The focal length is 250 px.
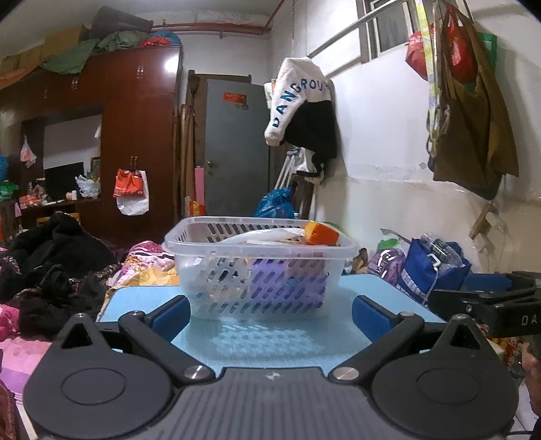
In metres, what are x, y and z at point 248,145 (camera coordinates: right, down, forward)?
(-0.263, -1.087, 2.737)

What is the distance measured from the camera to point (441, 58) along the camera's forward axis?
466mm

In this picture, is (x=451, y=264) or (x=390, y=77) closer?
(x=451, y=264)

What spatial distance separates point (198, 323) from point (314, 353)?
0.181 metres

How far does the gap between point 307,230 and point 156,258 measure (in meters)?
1.034

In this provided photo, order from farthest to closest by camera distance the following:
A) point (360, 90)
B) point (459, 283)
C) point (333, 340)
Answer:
1. point (360, 90)
2. point (459, 283)
3. point (333, 340)

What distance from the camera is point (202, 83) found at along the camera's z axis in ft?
8.171

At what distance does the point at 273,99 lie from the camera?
131.6cm

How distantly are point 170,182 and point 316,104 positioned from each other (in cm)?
158.4

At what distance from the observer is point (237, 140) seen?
8.790ft

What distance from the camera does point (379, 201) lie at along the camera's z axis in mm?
1177

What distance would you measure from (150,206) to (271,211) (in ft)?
4.263

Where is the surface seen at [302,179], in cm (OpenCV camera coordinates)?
(24.1, -47.5, 191.2)

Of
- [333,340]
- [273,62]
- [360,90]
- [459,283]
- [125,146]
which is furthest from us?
[273,62]

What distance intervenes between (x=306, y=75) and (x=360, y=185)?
782 millimetres

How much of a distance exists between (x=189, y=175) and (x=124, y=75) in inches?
53.78

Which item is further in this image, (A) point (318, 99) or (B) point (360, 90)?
(A) point (318, 99)

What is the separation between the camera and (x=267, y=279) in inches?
14.11

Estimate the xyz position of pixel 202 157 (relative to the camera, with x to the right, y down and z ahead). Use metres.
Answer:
(-0.768, -0.926, 2.642)

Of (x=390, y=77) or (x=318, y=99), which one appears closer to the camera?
(x=390, y=77)

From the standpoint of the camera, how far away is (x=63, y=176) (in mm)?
2080

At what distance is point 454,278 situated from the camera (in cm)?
67.3

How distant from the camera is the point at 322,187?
1.715 meters
